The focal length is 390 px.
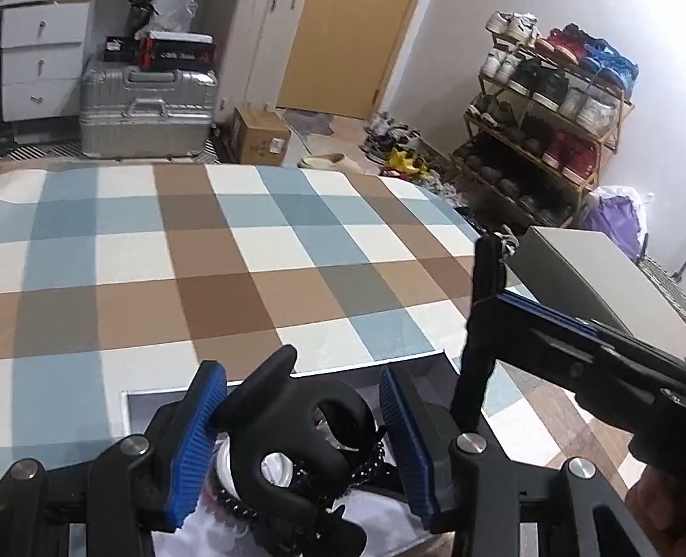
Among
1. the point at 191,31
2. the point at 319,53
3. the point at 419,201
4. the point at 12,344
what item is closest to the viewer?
the point at 12,344

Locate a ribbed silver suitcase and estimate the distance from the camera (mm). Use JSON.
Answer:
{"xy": [147, 113], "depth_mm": 1090}

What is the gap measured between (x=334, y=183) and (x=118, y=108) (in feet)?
3.236

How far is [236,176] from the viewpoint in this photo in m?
0.437

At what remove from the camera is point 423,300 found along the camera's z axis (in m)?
0.374

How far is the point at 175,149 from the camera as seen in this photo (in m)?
1.227

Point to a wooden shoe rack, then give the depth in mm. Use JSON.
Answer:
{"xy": [553, 118], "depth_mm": 1312}

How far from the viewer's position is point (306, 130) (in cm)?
192.2

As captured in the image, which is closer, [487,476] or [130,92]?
[487,476]

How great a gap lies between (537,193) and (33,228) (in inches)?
64.48

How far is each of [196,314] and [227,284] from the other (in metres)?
0.042

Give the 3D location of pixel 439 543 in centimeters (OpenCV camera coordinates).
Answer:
(6.4, 16.2, 19.4)

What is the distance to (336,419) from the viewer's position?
10.9 cm

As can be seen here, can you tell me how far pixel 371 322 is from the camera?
325 millimetres

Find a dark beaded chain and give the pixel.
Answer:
(367, 466)

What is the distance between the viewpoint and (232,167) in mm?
448

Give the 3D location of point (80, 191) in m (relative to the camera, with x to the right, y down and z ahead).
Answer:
(-0.264, -0.090, 0.321)

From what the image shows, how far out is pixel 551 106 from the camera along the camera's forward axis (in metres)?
1.229

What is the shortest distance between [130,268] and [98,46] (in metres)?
1.509

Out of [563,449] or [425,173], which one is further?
[425,173]
